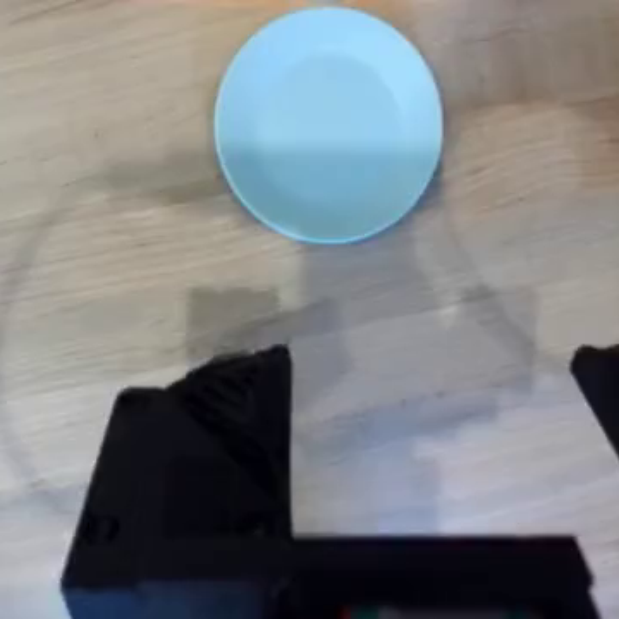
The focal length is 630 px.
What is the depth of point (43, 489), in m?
0.34
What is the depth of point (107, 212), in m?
0.32
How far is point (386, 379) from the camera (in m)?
0.34
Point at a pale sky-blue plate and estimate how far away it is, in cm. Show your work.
Position in the image: (330, 124)
Opposite edges: (214, 125), (442, 125)
Size in the image = 442 − 214 = 228 px
Real size ≈ 11.5 cm
Depth = focal length × real size ÷ size in the image = 630 × 11.5 ÷ 228 = 31.8 cm
